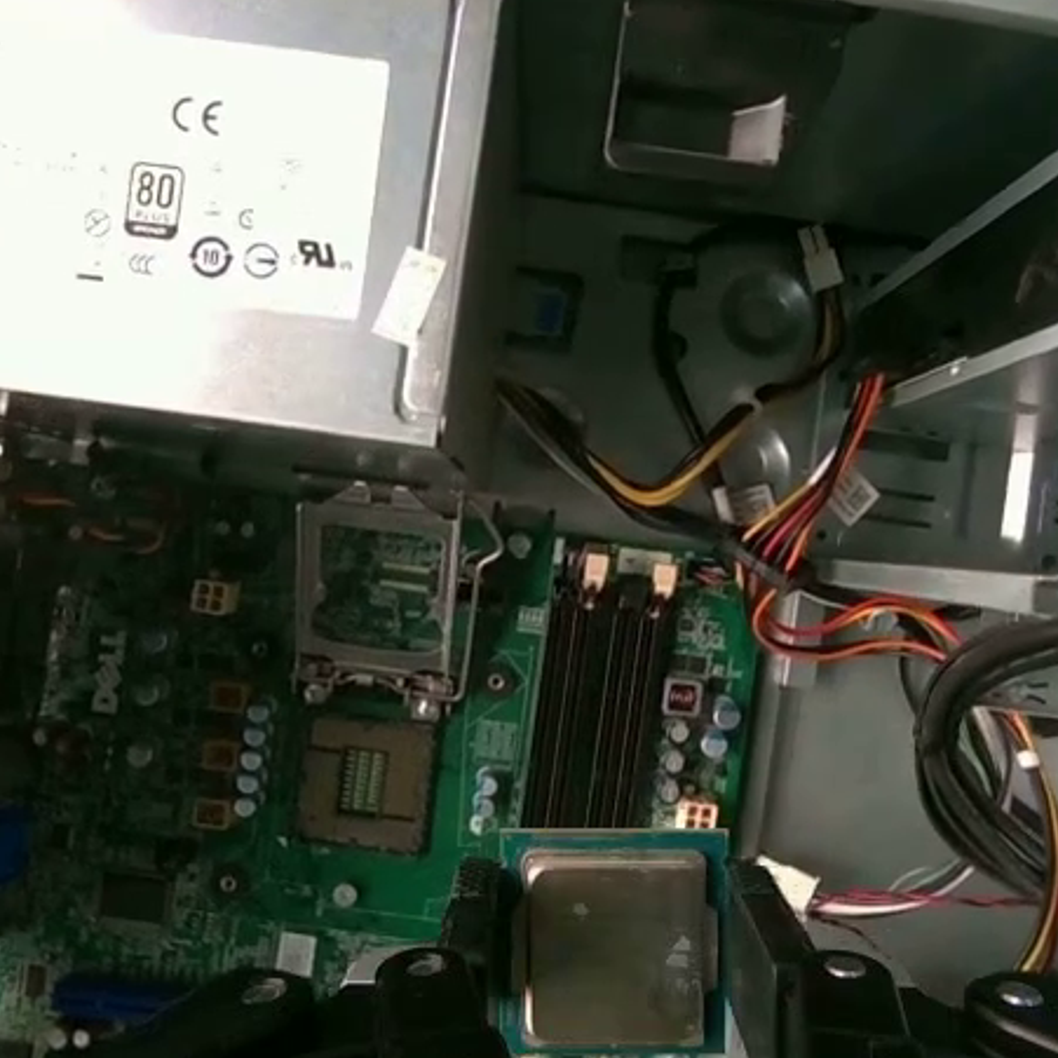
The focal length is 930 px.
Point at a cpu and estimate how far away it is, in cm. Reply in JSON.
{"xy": [613, 948], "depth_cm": 15.1}
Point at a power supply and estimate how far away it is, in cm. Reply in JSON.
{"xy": [134, 177], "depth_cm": 15.0}
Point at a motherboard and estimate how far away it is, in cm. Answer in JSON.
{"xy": [153, 740], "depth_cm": 28.8}
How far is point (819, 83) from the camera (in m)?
0.152
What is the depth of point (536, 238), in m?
0.302
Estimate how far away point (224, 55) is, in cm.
15.0
